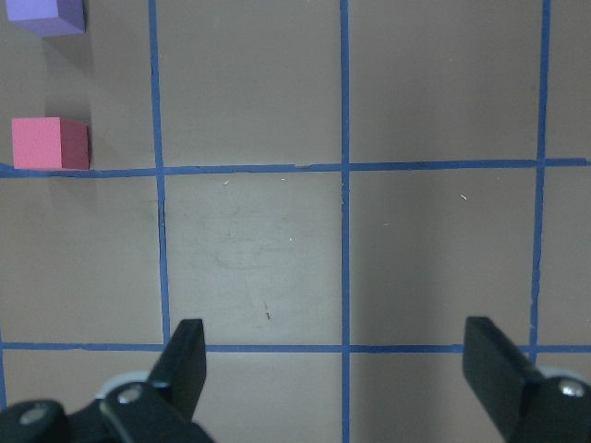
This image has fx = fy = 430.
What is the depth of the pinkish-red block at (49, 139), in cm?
49.6
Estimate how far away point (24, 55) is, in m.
0.556
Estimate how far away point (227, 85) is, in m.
0.545
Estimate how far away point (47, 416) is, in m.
0.091
